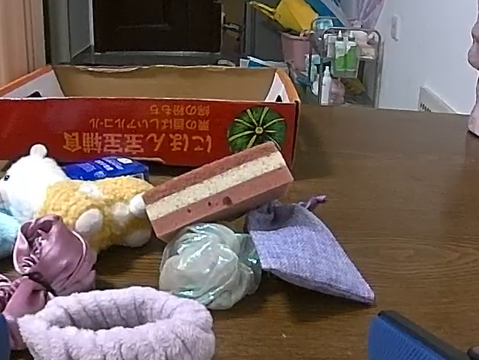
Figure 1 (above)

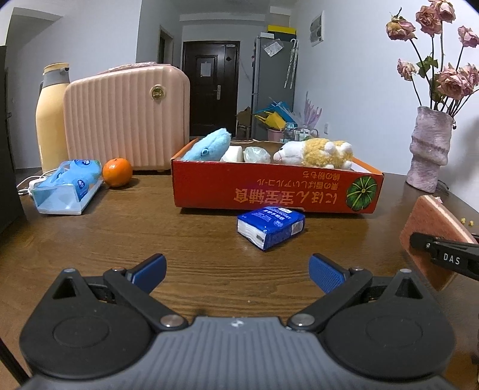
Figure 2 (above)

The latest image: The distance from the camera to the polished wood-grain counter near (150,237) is twenty-seven centimetres.
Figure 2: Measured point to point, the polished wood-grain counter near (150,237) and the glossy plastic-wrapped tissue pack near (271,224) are fifteen centimetres apart.
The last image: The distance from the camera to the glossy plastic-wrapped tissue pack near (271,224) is twenty-six centimetres.
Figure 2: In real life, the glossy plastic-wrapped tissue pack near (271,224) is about nine centimetres long.
